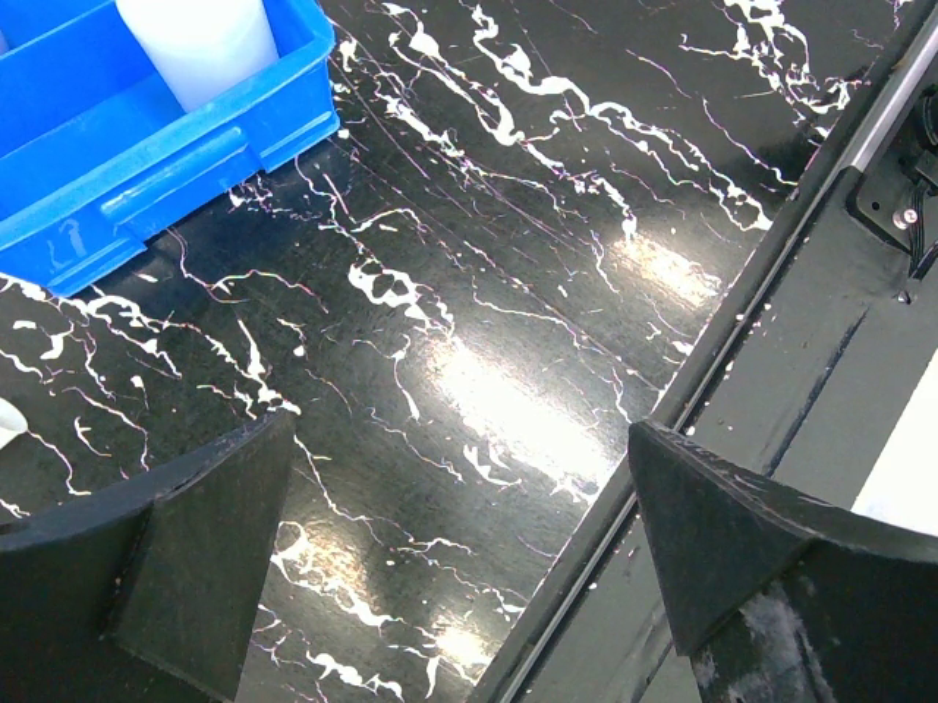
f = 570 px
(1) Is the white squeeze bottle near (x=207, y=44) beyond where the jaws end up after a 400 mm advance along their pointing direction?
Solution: no
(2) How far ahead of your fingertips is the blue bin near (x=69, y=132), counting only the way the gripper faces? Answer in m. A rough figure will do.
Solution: 0.23 m
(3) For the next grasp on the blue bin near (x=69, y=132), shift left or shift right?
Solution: left
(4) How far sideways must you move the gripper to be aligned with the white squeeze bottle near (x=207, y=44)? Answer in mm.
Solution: left: 119 mm
